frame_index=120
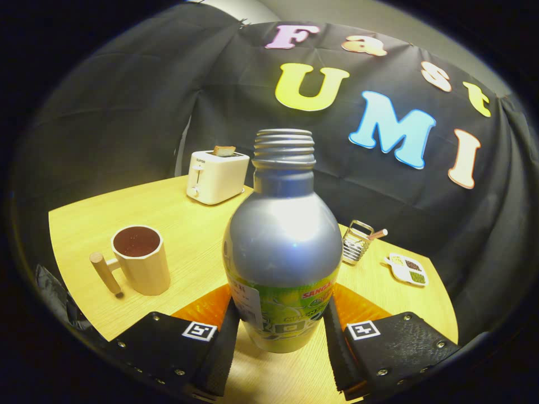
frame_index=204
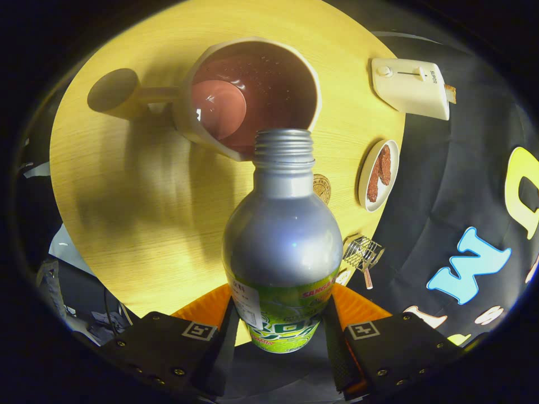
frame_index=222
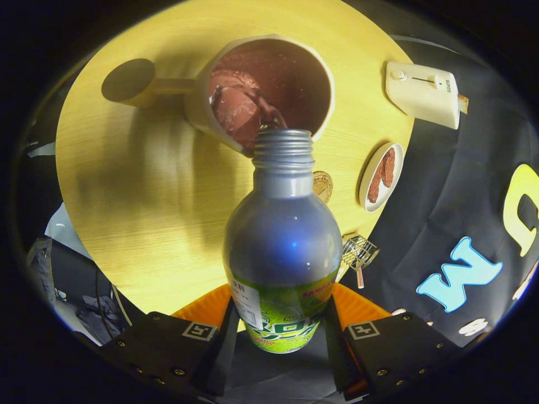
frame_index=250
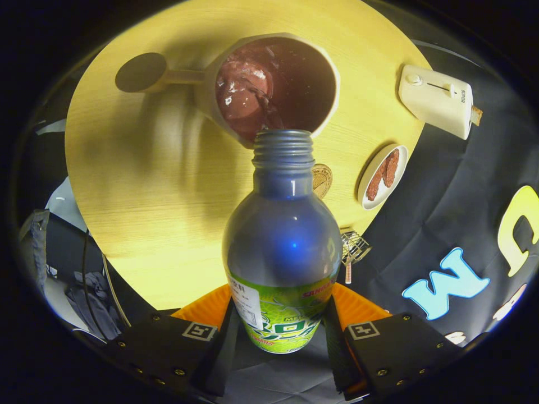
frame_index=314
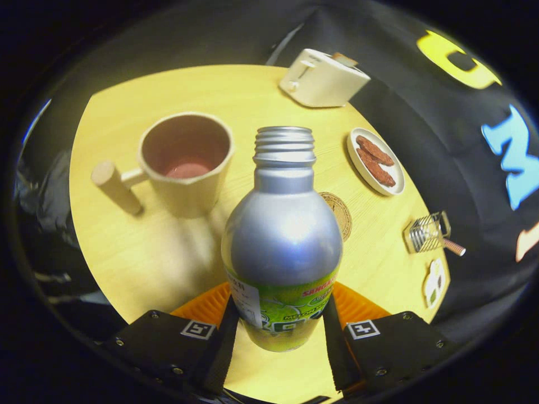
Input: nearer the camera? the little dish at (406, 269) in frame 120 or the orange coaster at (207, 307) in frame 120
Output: the orange coaster
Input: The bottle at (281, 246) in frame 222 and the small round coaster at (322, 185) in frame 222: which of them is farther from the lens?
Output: the small round coaster
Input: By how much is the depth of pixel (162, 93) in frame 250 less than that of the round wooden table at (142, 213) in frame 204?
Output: 4.3 centimeters
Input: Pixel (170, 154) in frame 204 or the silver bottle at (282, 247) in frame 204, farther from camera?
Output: pixel (170, 154) in frame 204
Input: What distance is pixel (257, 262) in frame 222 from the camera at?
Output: ~7.4 centimeters
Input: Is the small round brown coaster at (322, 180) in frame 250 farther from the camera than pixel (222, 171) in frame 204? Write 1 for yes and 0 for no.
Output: 1
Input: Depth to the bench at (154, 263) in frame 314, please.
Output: ~16.9 centimeters
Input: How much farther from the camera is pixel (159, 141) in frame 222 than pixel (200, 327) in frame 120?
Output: 8.7 centimeters
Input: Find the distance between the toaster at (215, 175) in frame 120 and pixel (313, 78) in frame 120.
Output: ~63.5 centimeters
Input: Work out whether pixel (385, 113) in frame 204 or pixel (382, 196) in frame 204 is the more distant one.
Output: pixel (382, 196) in frame 204
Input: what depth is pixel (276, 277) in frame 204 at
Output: ~7.3 centimeters
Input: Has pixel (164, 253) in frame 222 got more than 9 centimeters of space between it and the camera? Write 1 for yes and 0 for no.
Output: 1
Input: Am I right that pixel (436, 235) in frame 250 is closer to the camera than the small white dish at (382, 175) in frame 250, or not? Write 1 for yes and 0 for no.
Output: 0
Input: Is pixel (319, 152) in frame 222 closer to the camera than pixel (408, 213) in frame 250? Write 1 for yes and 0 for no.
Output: 1
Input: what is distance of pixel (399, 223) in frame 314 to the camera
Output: ~30.8 centimeters
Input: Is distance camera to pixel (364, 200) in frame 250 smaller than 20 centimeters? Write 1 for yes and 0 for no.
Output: 0
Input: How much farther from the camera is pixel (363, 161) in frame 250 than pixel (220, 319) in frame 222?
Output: 23.8 centimeters
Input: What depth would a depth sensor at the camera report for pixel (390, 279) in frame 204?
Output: ~58.2 centimeters
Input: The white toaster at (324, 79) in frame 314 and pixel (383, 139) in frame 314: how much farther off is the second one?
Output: ~22.9 centimeters
